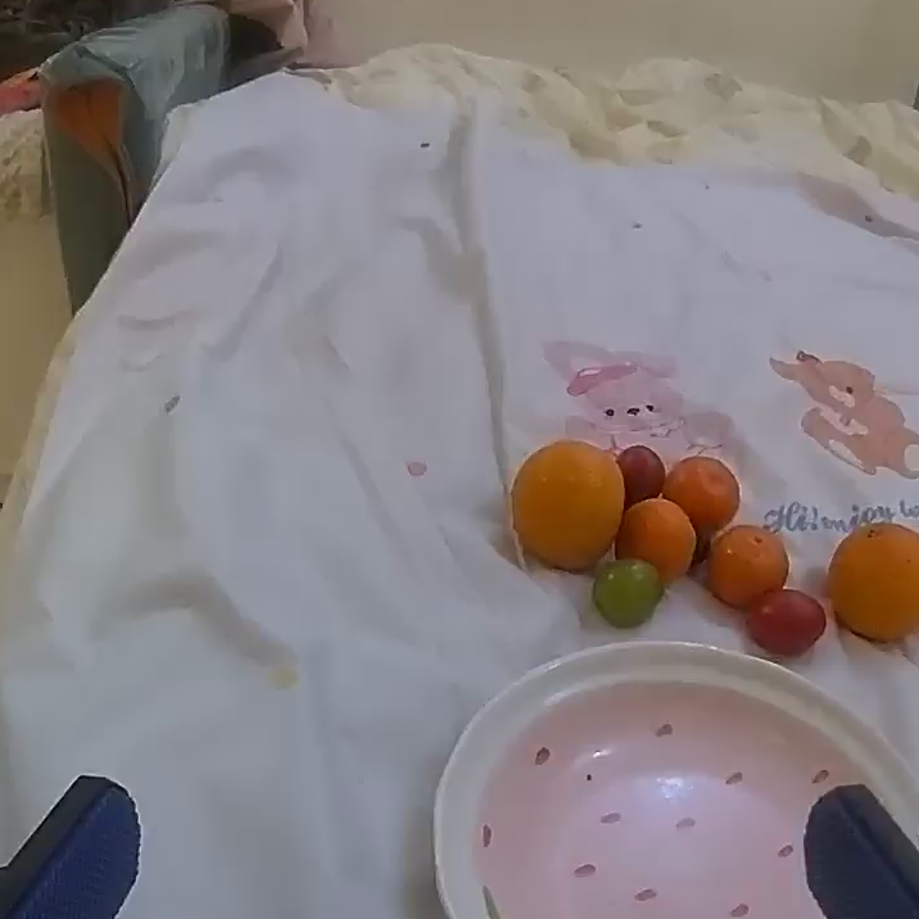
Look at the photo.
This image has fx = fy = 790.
> The big orange width? Answer in millimetres. A rough figure will do.
I'd say 56 millimeters.
> Please determine how far apart the red plum seen at 787,621 and the pink plate seen at 530,766 are. Answer in millimetres. A rough figure will do.
Straight line: 153 millimeters.
> What's the camera depth reading for the green plum seen at 626,593? Answer in millimetres. A rough figure will do.
361 millimeters, roughly.
> Between the red plum seen at 787,621 and the pink plate, what's closest to the camera?
the pink plate
> Need depth of the big orange from the camera. Answer in millimetres. A rough figure will do.
Estimated at 377 millimeters.
